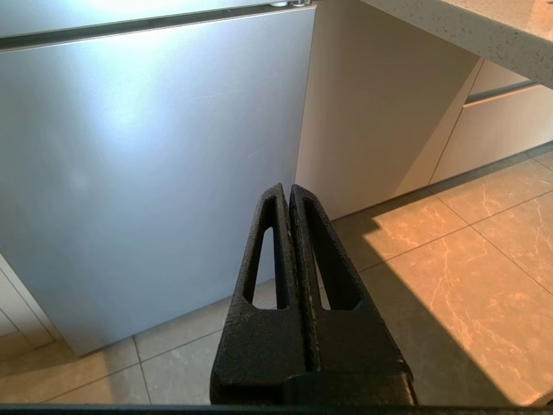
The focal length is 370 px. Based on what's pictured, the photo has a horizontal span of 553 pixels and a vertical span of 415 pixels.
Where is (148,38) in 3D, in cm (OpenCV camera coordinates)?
(-18.5, -24.4, 52.3)

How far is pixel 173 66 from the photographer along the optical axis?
565 mm

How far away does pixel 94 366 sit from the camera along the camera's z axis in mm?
914

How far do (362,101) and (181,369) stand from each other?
0.80 metres

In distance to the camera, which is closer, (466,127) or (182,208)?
(182,208)

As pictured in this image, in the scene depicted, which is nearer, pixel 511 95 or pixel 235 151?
pixel 235 151

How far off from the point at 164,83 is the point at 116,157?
15.1cm

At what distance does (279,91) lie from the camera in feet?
2.27

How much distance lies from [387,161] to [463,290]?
0.44 metres

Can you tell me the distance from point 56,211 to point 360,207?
2.854 ft

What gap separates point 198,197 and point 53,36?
0.38 m

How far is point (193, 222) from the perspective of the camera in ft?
2.60

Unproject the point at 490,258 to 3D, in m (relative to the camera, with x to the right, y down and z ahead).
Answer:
(0.682, 0.163, 1.215)

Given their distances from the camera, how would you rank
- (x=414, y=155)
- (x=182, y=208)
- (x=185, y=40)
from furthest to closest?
(x=414, y=155) → (x=182, y=208) → (x=185, y=40)

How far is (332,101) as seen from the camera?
84.2 cm

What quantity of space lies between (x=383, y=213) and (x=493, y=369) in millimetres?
562

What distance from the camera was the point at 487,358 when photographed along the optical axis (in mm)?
982

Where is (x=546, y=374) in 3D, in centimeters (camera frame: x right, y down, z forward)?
(68.0, 42.1, 96.1)

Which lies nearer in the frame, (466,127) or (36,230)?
(36,230)

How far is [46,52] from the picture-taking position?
473 mm

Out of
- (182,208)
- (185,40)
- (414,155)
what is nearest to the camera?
(185,40)

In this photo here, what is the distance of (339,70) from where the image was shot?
79.6 centimetres

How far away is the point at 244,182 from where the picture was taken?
2.591 ft
